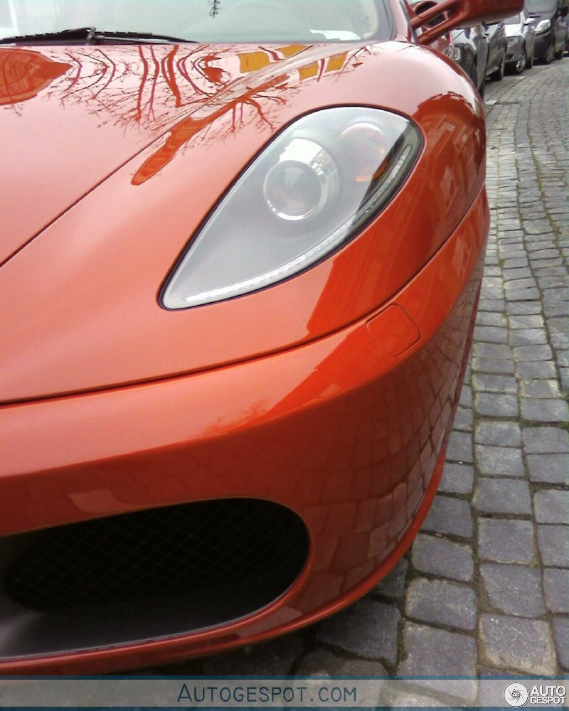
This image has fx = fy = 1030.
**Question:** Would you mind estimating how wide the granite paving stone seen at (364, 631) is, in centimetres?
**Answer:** It measures about 10.0 cm.

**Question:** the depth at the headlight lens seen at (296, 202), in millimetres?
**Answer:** The depth is 1478 mm.

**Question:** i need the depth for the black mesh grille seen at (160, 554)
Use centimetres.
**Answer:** Maybe 144.6 cm.

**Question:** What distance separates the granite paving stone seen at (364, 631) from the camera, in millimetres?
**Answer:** About 1710 mm from the camera.

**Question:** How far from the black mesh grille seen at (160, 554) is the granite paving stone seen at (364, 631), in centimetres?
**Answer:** I get 44.3 cm.

